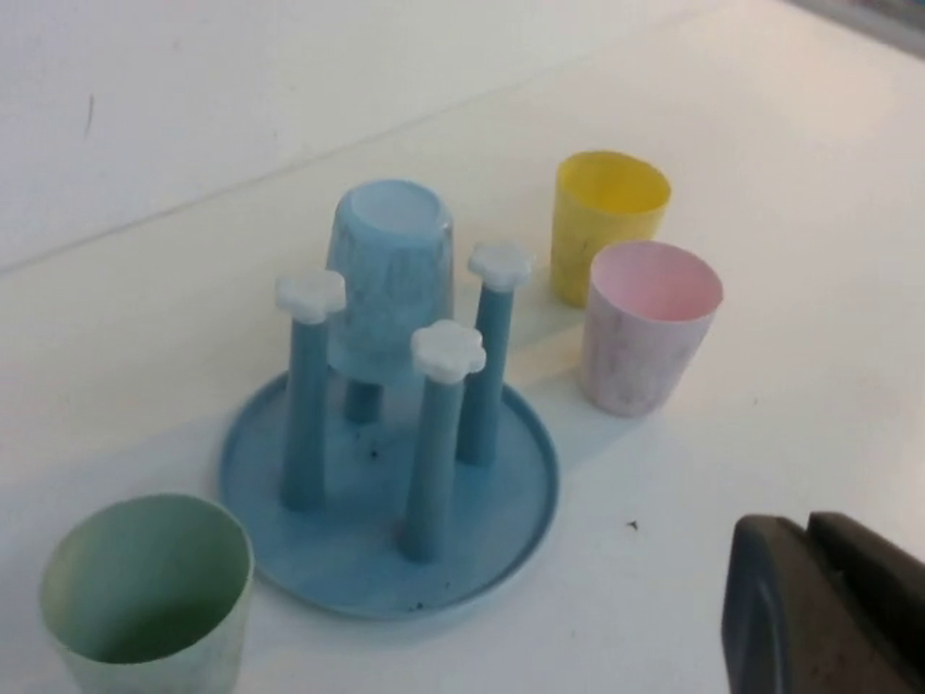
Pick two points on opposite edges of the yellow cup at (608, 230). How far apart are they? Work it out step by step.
Real span ≈ 7.1 cm
Opposite edges: (552, 225), (653, 234)
Span in the image = √((653 - 552)² + (234 - 225)²) = 101 px
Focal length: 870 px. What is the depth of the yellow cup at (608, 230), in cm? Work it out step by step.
Depth = focal length × real span / span in the image = 870 × 7.1 / 101 = 61.2 cm
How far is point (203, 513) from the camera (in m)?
0.376
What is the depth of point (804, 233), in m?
0.729
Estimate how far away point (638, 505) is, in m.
0.500
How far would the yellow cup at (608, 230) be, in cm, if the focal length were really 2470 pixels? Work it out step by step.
Depth = focal length × real span / span in the image = 2470 × 7.1 / 101 = 173.6 cm
